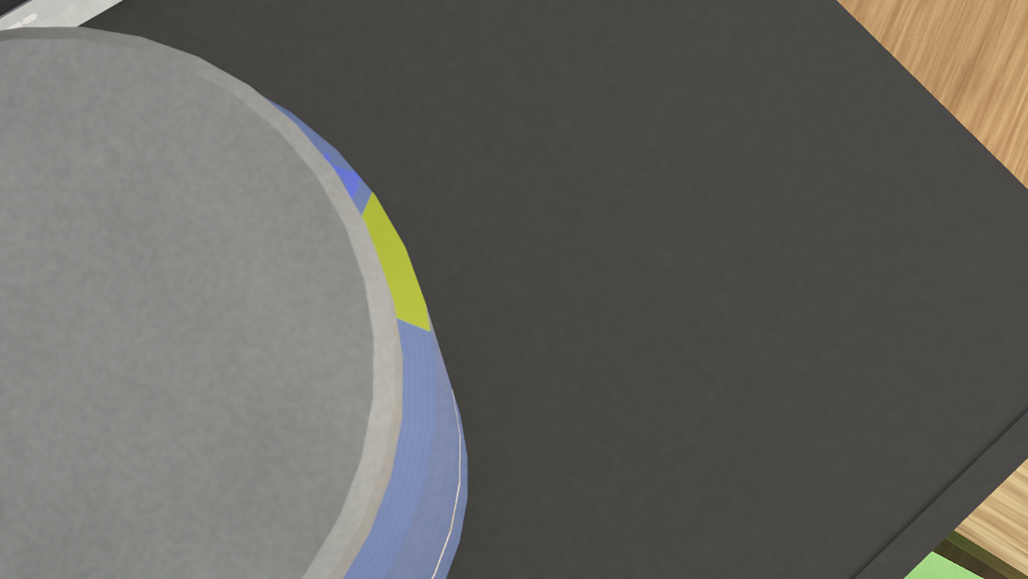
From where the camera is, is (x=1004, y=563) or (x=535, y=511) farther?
(x=1004, y=563)

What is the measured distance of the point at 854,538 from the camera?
0.299 meters

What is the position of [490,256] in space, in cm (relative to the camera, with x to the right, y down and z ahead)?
(-0.4, -0.6, 30.9)

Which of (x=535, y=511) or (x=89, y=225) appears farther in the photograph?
(x=535, y=511)

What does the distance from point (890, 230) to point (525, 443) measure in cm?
7.3

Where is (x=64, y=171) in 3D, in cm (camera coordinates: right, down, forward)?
(-4.6, -1.2, 18.4)

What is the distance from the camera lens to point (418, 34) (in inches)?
12.47

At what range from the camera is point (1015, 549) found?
574 mm

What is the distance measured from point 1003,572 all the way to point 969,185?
1.025 ft

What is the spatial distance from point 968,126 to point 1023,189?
0.324 metres

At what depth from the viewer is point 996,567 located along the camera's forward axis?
1.934ft

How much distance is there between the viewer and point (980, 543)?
1.884ft

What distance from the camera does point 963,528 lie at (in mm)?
575

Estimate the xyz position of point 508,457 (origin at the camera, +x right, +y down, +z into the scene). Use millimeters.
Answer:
(-1, 28, 302)

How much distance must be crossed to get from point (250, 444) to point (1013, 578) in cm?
46.0

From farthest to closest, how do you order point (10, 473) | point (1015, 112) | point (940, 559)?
point (1015, 112) → point (940, 559) → point (10, 473)

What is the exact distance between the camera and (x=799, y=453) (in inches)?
11.88

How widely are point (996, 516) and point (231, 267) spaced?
18.14 inches

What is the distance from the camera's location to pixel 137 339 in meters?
0.181

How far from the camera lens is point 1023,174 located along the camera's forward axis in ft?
2.038

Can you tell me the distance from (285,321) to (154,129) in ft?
0.080

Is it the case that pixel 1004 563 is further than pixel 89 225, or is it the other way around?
pixel 1004 563

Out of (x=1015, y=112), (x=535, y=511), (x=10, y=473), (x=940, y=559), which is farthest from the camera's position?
(x=1015, y=112)
